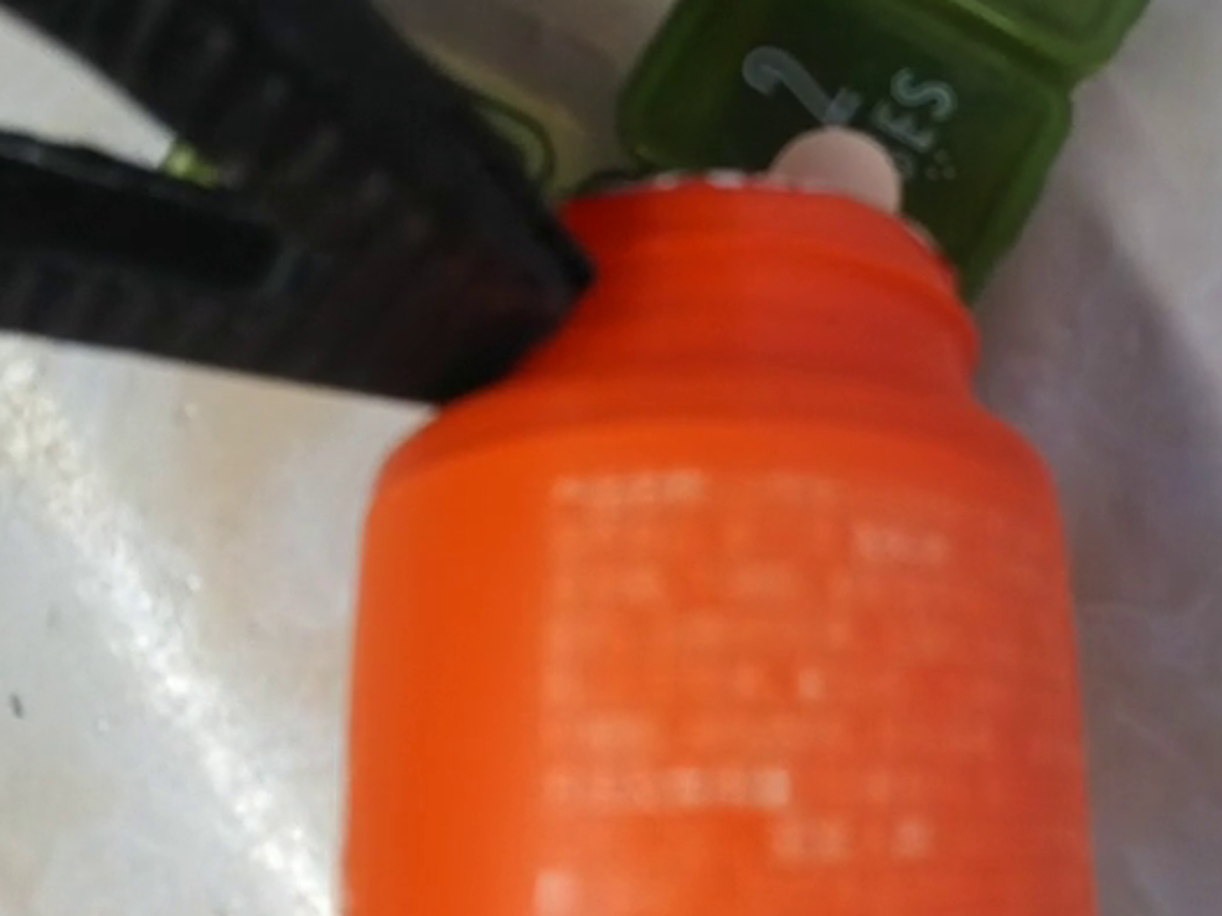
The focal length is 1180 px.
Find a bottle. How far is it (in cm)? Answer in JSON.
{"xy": [717, 727], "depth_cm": 5.9}
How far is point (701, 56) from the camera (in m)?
0.115
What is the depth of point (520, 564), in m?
0.064
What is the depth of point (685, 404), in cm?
6.5
